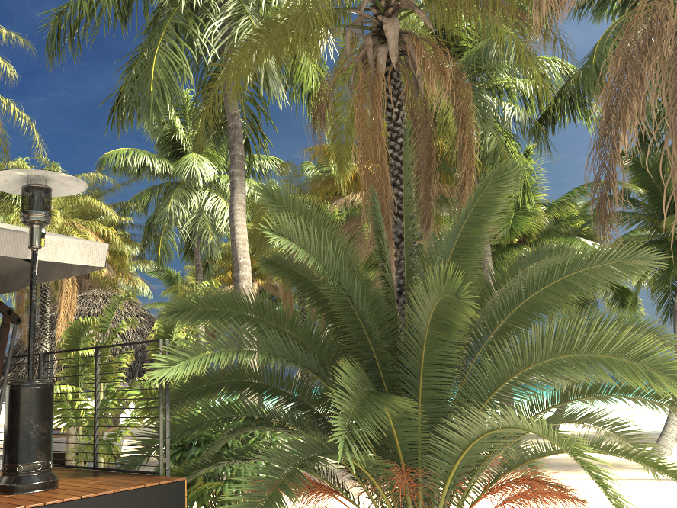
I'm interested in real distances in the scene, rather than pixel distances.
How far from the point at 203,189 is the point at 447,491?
2759 centimetres

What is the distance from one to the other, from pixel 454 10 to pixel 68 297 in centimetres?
1589

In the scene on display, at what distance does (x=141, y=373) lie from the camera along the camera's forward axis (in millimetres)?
22286

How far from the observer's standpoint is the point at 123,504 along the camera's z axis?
434 cm

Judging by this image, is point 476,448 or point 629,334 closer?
point 476,448

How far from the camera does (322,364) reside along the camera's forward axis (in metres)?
6.44

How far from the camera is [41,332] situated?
68.6 ft

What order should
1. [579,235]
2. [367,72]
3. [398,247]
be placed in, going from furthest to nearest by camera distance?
1. [579,235]
2. [367,72]
3. [398,247]

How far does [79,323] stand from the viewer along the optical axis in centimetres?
1354

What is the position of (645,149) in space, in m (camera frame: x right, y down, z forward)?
(9.03, -3.06, 20.14)

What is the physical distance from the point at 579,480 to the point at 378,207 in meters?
12.3

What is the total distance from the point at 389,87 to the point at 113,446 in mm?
8245

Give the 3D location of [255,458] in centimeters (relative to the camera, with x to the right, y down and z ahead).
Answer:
(-75, 185, 610)

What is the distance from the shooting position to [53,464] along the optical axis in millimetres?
5759

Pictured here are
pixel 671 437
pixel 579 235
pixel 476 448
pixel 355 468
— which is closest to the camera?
pixel 476 448

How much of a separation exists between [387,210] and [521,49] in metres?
4.13

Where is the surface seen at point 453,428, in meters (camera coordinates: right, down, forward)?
(1.00, 1.52, 5.93)

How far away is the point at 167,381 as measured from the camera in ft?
16.6

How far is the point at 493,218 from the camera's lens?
667 centimetres

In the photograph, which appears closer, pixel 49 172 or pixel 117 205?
pixel 49 172

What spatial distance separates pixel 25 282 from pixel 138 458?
233cm

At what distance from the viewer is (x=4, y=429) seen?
14.6ft
